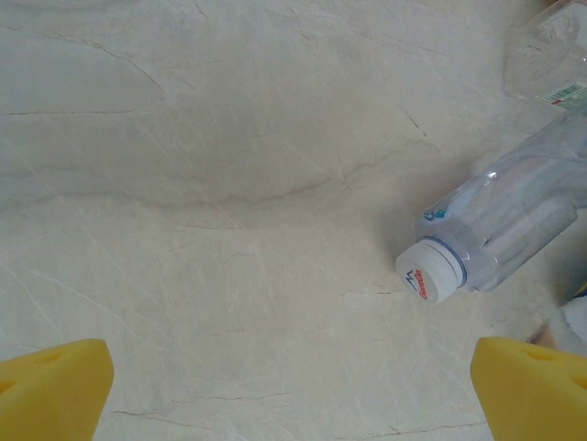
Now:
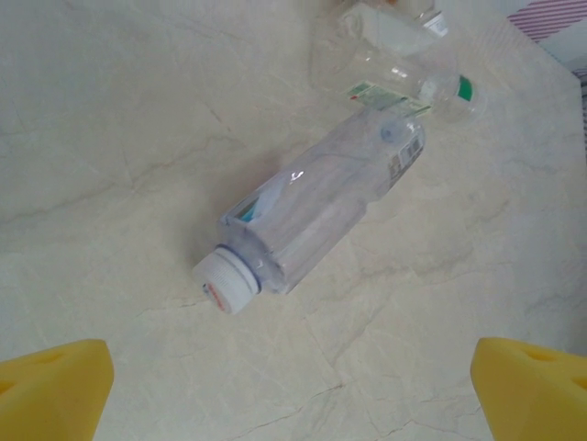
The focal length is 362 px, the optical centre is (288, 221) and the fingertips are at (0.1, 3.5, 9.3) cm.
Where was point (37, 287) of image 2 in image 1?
[271, 258]
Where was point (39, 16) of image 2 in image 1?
[284, 45]
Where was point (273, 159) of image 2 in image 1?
[465, 164]
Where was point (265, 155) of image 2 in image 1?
[457, 160]
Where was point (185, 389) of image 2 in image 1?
[378, 371]
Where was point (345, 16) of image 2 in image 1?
[552, 19]
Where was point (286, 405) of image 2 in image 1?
[471, 413]
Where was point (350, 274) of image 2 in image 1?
[544, 288]
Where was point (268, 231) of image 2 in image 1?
[478, 225]
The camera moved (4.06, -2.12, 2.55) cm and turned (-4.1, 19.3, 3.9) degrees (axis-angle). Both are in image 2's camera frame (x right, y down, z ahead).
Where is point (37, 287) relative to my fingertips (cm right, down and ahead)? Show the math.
Match in image 1: (271, 258)
Lens distortion: small
Without the rotation = (271, 258) rotated by (4.1, -19.3, -3.9) degrees = (144, 239)
Shift in x = 144 − 37 = 107 px
Pixels from centre = 144 − 288 = -144 px
Depth = (focal length × move right − pixels from centre × move ahead) ÷ shift = (362 × 4.06 − (-144) × 2.55) ÷ 107 = (1469.72 − (-367.2)) ÷ 107 = 1836.92 ÷ 107 = 17.2 cm
Right of the camera ≈ -12.1 cm
Down from the camera ≈ 3.2 cm
Offset = (right, down, depth) − fingertips = (-12.1, 3.2, 17.2) − (0.1, 3.5, 9.3) = (-12.2, -0.3, 7.9) cm
Between the fingers? no
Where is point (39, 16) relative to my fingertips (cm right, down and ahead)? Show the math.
Match in image 1: (284, 45)
Lens distortion: small
Without the rotation = (284, 45) rotated by (4.1, -19.3, -3.9) degrees = (139, 3)
Shift in x = 139 − 39 = 100 px
Pixels from centre = 139 − 288 = -149 px
Depth = (focal length × move right − pixels from centre × move ahead) ÷ shift = (362 × 4.06 − (-149) × 2.55) ÷ 100 = (1469.72 − (-379.95)) ÷ 100 = 1849.67 ÷ 100 = 18.5 cm
Right of the camera ≈ -12.9 cm
Down from the camera ≈ -10.6 cm
Offset = (right, down, depth) − fingertips = (-12.9, -10.6, 18.5) − (0.1, 3.5, 9.3) = (-13.0, -14.1, 9.2) cm
Between the fingers? no
